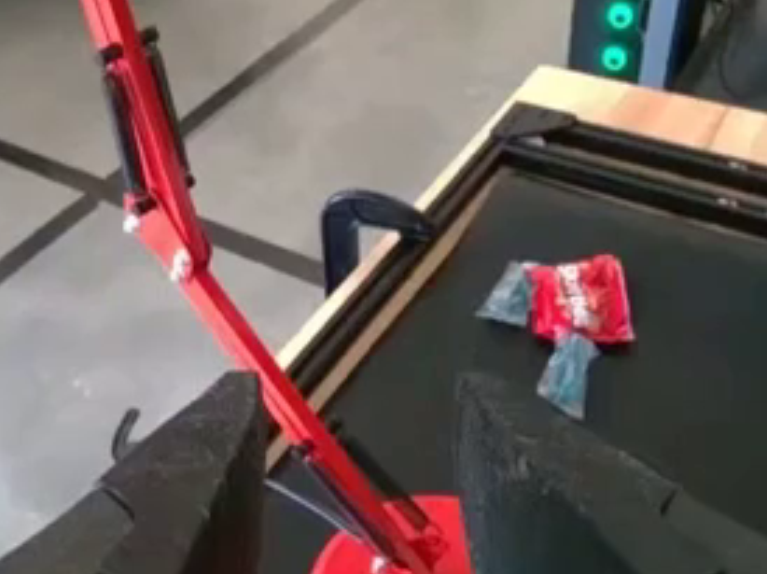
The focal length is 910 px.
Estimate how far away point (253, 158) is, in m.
2.449
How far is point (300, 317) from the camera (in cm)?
195.7
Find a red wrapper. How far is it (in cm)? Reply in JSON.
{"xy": [580, 287], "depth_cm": 68.3}
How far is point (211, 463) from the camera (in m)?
0.078
